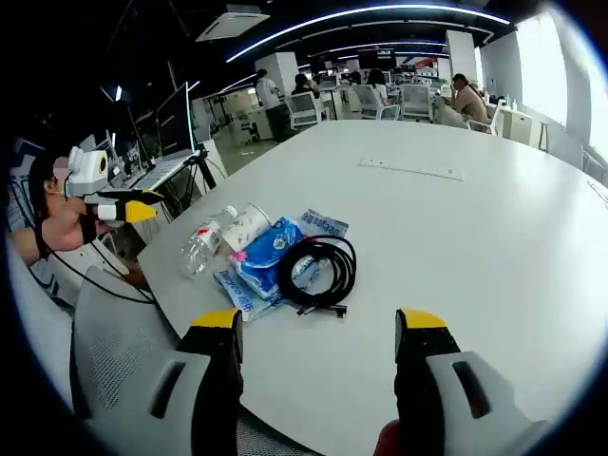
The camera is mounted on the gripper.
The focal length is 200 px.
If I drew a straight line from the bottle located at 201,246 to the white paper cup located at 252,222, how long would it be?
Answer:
It comes to 4.4 inches.
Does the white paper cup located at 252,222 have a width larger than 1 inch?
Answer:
Yes
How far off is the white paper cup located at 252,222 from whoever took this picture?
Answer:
Depth: 12.9 inches.
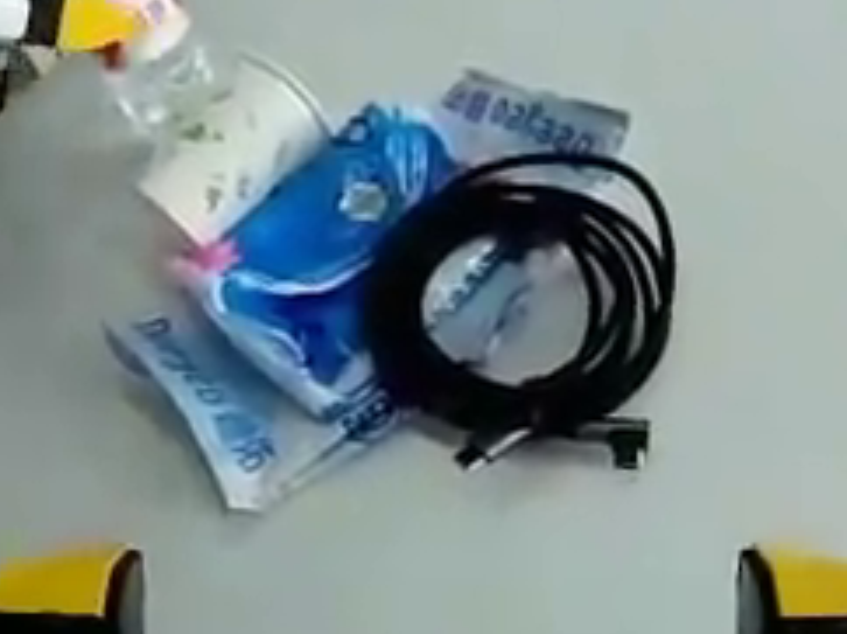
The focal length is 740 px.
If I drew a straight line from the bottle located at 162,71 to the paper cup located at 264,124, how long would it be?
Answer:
It comes to 4.4 inches.
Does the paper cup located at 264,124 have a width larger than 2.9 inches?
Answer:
No
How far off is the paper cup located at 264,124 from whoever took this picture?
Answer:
Depth: 12.5 inches.
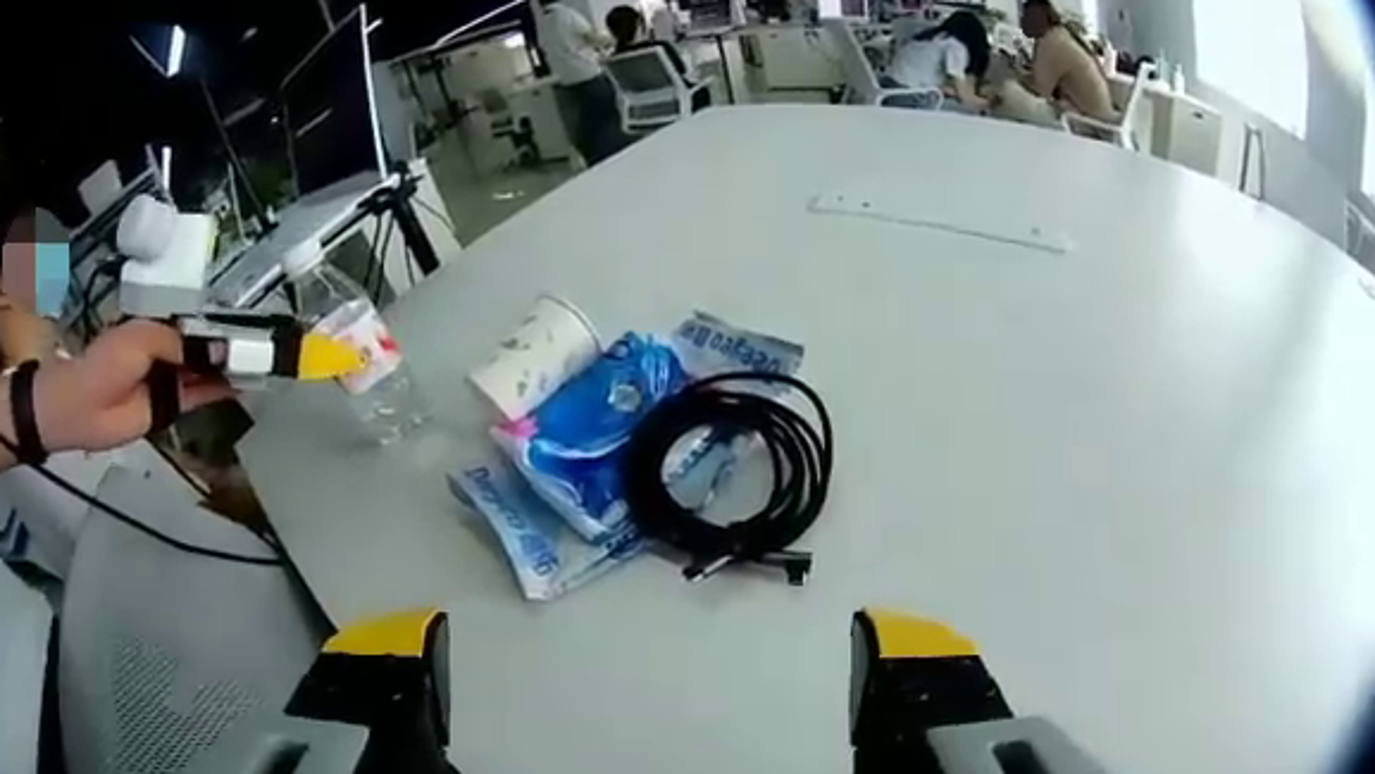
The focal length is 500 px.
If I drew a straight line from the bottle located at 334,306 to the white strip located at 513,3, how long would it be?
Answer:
It comes to 217.8 inches.
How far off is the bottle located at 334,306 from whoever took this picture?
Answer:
Depth: 11.6 inches.
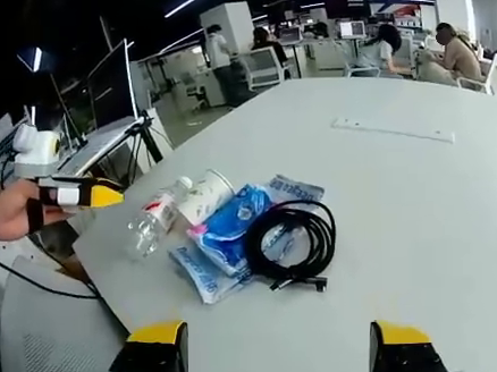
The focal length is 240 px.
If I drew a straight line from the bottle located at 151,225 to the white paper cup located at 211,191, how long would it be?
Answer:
It comes to 4.5 inches.
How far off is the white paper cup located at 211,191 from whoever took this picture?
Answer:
Depth: 13.4 inches.
